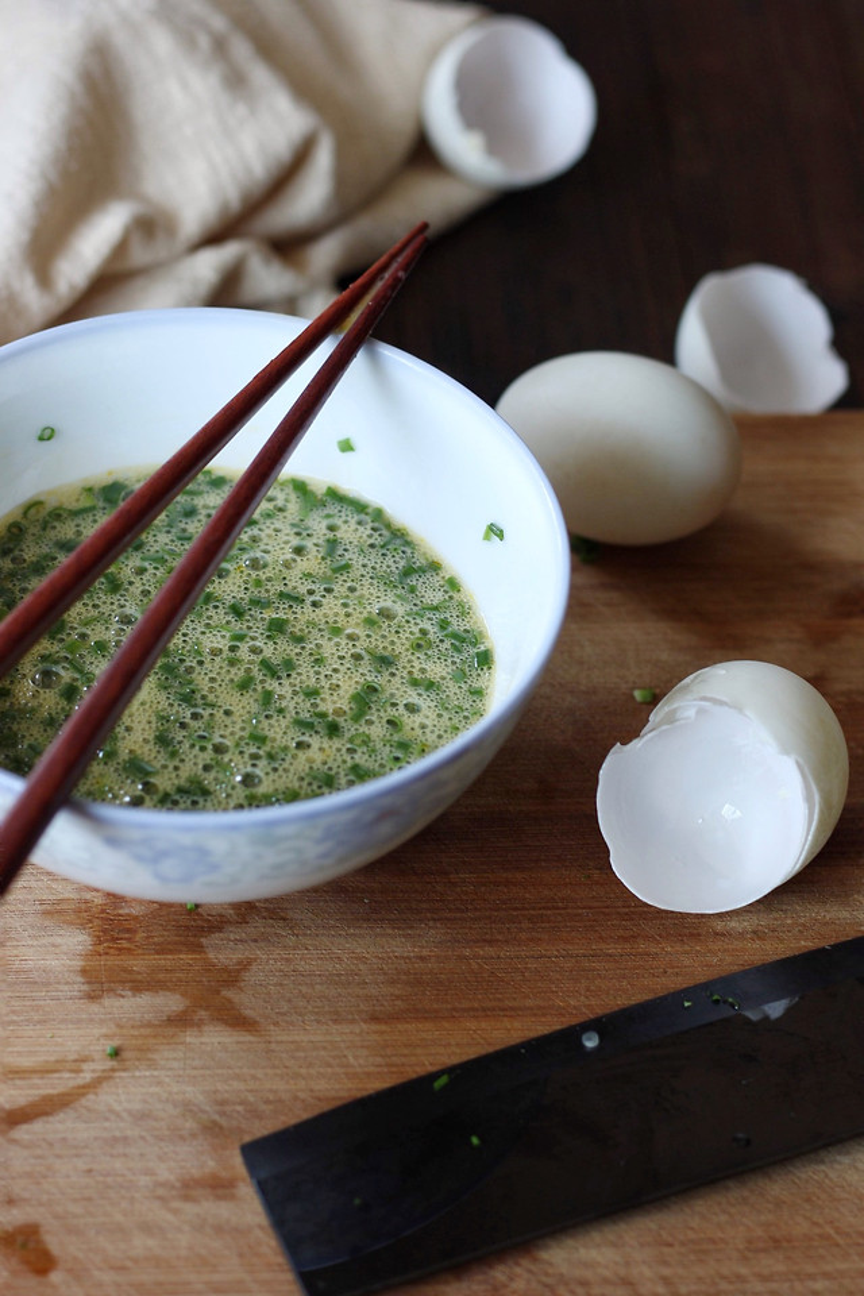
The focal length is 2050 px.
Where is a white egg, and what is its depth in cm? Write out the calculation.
Location: (724, 789)
Edges: (627, 886), (818, 694)
Size in pixels = √((818 − 627)² + (886 − 694)²) = 271 px
Physical size ≈ 5.2 cm
Distance = focal length × physical size ÷ size in pixels = 2050 × 5.2 ÷ 271 = 39.3 cm
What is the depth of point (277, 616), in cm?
40.5
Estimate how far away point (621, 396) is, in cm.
44.7
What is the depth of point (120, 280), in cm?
51.5
